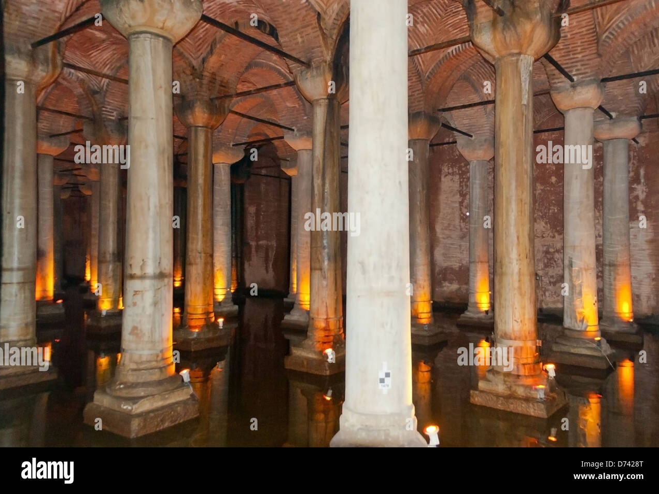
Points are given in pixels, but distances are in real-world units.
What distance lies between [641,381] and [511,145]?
4.34 meters

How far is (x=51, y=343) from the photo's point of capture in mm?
9669

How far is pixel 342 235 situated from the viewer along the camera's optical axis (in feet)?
63.7

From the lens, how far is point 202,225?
9876 millimetres

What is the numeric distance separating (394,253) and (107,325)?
949 cm

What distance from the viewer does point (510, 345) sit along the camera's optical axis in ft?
20.2

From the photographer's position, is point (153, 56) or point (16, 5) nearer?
point (153, 56)

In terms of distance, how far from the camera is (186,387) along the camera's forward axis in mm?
5597

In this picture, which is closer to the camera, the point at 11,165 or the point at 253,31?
the point at 11,165

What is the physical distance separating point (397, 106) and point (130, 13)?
3.73m

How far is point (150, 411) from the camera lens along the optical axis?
16.8 ft

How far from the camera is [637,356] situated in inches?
353

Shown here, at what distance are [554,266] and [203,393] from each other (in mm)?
12219

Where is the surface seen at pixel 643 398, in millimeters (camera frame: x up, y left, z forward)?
(-2095, -4326, 6360)

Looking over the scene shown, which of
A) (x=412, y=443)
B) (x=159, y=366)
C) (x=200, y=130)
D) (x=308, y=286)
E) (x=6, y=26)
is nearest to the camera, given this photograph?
(x=412, y=443)

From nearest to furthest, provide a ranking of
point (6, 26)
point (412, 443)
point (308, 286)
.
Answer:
point (412, 443) → point (6, 26) → point (308, 286)

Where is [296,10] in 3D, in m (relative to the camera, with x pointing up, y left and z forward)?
(4.21, 0.58, 8.24)

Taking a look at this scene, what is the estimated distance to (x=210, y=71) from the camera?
32.9 feet

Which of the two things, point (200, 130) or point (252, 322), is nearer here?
point (200, 130)

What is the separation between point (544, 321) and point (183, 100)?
11.1 meters

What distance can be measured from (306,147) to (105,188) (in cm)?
527

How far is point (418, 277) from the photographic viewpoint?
1062 centimetres

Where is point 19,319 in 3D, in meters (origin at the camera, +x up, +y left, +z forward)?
(-1.10, 4.73, 7.10)
